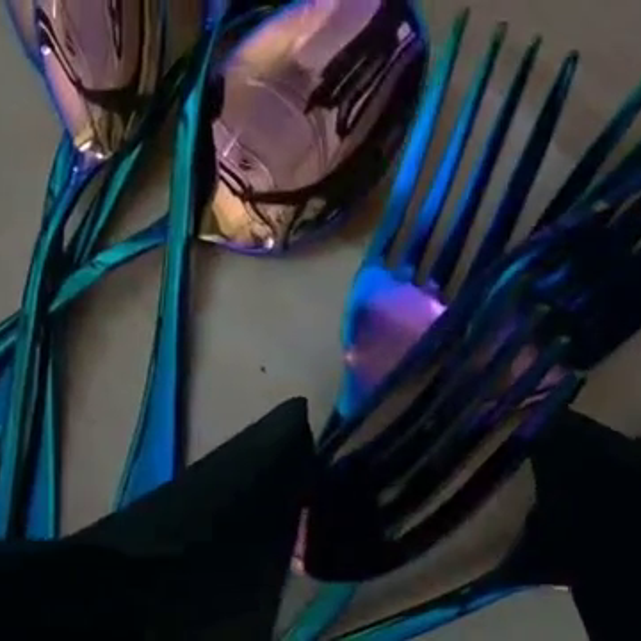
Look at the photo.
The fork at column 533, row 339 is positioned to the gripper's right.
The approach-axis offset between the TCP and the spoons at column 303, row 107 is 2 cm.
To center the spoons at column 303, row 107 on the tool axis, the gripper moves 2 cm left and 6 cm up.
